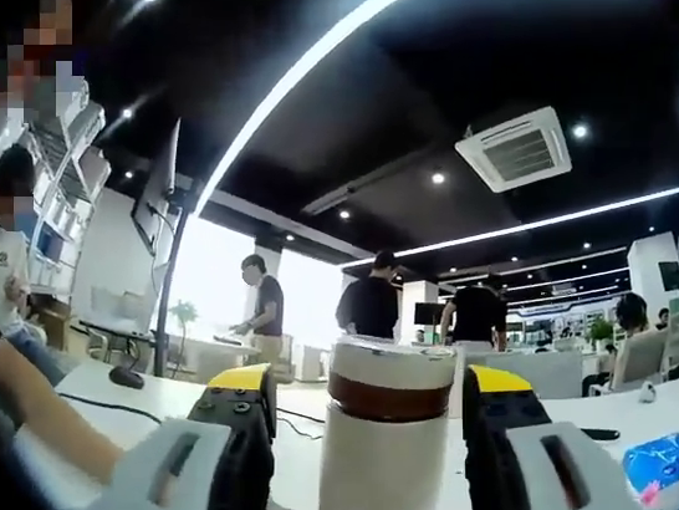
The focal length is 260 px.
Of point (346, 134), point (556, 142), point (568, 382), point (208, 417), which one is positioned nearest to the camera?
point (208, 417)

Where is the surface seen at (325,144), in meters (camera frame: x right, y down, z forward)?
(-0.174, -1.204, 2.705)

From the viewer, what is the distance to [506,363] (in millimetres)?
899

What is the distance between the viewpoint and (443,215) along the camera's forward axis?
3.65 meters

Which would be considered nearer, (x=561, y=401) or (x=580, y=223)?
(x=561, y=401)

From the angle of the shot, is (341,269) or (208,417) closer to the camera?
(208,417)

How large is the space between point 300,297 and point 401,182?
308.6cm

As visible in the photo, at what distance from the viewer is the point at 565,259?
4.01 metres

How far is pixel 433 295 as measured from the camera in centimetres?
594.6

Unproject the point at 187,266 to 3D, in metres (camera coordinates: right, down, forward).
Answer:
(-2.538, 0.199, 3.832)

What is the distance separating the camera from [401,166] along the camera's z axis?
2840 millimetres

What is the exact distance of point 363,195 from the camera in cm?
354.2

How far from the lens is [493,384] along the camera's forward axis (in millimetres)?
79

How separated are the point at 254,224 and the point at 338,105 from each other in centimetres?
309.6

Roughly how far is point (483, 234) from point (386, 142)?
7.423 feet

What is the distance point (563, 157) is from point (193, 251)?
5192mm

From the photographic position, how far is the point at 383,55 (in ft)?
5.25

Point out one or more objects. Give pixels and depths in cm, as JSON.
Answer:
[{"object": "cup lid", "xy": [392, 382], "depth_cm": 9.2}]
